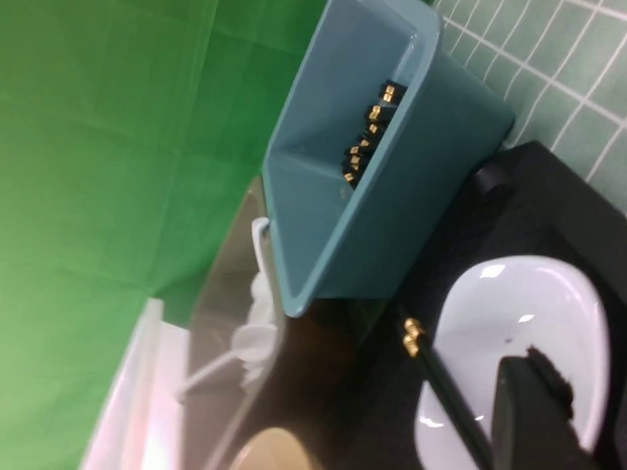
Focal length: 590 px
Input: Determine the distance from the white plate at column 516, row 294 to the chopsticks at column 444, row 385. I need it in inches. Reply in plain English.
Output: The segment joining the white plate at column 516, row 294 and the chopsticks at column 444, row 385 has a length of 2.8 in.
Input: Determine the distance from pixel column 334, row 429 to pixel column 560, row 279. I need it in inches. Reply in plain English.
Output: The segment joining pixel column 334, row 429 and pixel column 560, row 279 has a length of 11.3 in.
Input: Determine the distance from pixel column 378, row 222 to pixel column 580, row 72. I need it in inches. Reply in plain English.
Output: The segment joining pixel column 378, row 222 and pixel column 580, row 72 has a length of 6.1 in.
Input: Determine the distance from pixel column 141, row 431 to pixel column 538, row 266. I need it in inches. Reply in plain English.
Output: The segment joining pixel column 141, row 431 and pixel column 538, row 266 has a length of 17.2 in.
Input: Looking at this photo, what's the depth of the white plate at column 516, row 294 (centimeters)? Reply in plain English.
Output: The camera is separated from the white plate at column 516, row 294 by 30.4 cm.
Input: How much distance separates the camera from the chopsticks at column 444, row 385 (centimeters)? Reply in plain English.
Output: The camera is separated from the chopsticks at column 444, row 385 by 33.4 cm.
